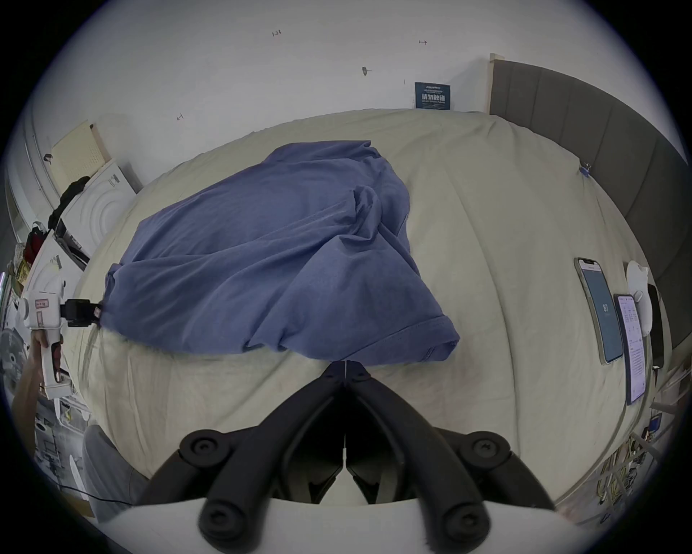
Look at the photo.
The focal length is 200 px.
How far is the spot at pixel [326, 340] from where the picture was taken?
It's 14.8 centimetres away.

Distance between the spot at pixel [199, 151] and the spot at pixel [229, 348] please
Roughly 126.8 centimetres.

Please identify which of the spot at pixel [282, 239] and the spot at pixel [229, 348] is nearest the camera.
The spot at pixel [229, 348] sits closer.

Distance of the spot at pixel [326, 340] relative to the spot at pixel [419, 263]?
About 11.5 centimetres apart.

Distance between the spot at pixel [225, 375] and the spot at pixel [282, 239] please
Somewhere around 14.7 centimetres.

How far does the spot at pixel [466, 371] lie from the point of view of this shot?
The depth is 13.1 centimetres.

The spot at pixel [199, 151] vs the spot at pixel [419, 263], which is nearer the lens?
Going with the spot at pixel [419, 263].

